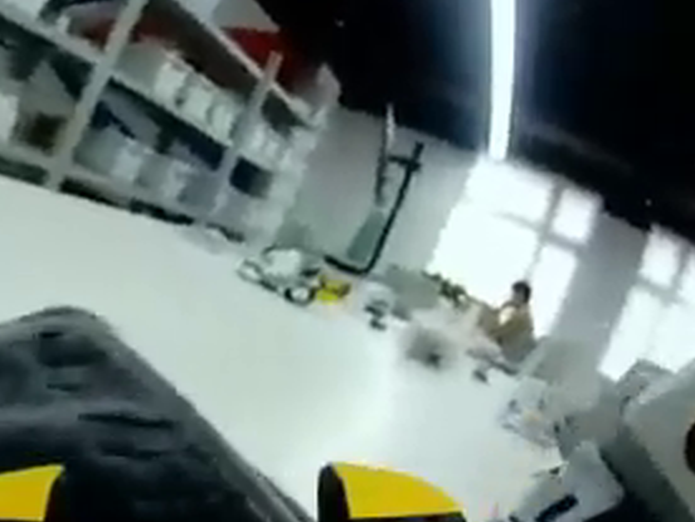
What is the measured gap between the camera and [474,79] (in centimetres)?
453.3

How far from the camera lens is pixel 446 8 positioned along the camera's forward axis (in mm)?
3555

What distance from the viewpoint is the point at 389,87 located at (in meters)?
5.549

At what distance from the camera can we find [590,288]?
232.66 inches

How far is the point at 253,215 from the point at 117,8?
2297mm

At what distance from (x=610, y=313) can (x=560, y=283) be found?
0.755 m

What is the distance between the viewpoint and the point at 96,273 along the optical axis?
609mm

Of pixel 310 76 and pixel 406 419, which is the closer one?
pixel 406 419

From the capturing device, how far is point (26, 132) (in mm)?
2588

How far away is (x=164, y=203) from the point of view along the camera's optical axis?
326.9cm

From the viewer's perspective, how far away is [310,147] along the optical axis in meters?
5.590

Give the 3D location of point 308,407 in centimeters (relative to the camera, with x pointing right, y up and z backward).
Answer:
(-3.5, -14.7, -53.0)

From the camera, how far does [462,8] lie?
3467 mm

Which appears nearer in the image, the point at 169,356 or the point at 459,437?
the point at 169,356

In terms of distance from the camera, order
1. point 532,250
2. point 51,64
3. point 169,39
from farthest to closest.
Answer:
point 532,250, point 169,39, point 51,64

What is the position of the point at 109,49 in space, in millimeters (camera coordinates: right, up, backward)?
(-1088, 1020, -2221)

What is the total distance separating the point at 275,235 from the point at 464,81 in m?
2.600

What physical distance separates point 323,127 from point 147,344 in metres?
5.536

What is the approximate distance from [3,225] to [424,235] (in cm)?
589.7

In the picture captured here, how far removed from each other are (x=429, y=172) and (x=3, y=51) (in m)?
5.002

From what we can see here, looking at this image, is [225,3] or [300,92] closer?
[225,3]

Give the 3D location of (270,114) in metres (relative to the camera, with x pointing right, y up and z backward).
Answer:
(-0.654, 1.300, -4.629)

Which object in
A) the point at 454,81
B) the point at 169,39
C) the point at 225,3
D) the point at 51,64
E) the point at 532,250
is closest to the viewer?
the point at 51,64
